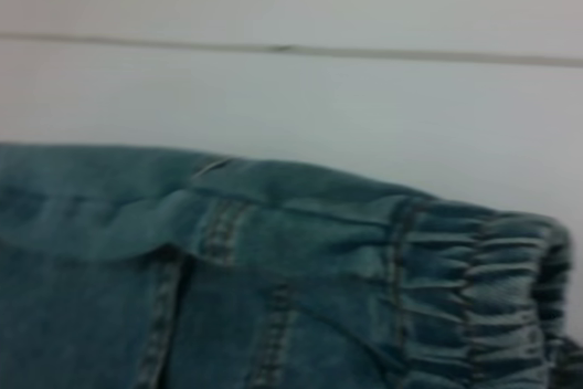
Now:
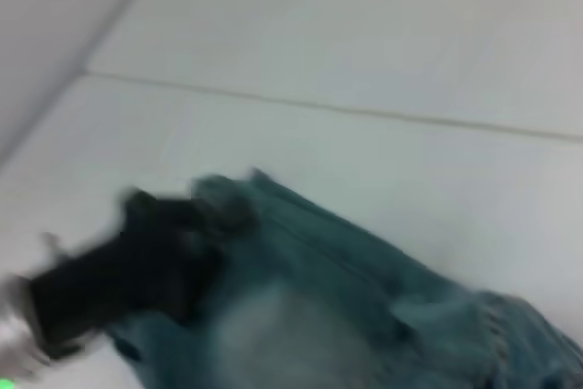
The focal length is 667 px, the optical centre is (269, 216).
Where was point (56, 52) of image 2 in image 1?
out of view
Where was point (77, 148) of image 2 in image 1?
out of view
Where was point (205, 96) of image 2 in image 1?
out of view
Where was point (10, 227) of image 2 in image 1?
out of view
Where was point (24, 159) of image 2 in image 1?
out of view
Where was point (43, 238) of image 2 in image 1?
out of view
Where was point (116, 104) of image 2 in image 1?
out of view
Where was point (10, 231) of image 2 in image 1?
out of view
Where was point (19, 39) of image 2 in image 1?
out of view
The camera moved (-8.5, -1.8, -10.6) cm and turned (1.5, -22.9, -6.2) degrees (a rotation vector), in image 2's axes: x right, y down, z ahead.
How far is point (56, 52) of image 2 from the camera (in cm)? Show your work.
Same point in image 1: out of view, so can't triangulate
Depth ≈ 88.3 cm
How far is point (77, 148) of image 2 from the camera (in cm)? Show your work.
Same point in image 1: out of view, so can't triangulate
Depth ≈ 77.1 cm
